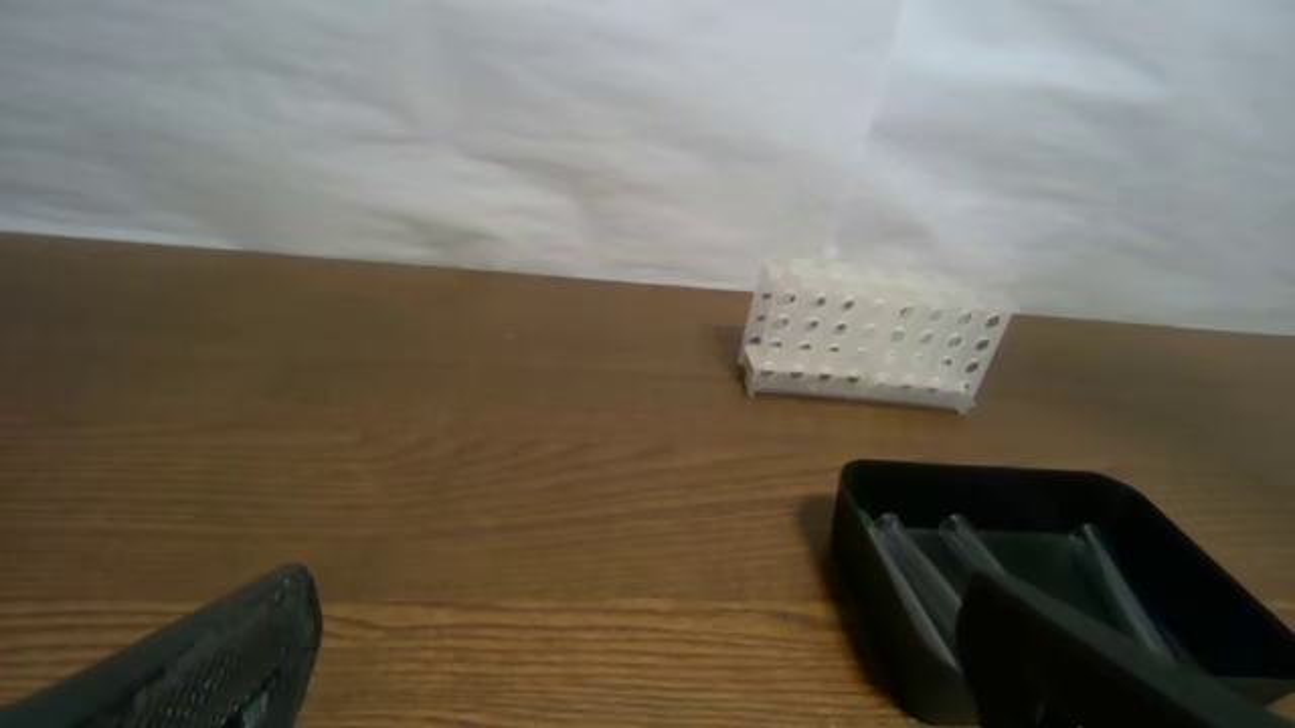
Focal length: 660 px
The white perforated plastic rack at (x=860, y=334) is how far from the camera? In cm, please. Approx. 48.1 cm.
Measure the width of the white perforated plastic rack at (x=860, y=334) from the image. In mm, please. Approx. 97 mm.
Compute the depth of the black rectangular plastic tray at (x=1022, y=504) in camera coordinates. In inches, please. Approx. 14.9 in.
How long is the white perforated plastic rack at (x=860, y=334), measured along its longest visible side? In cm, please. Approx. 19.4 cm.
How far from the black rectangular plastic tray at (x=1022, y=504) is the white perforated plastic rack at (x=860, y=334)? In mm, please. Approx. 158 mm.
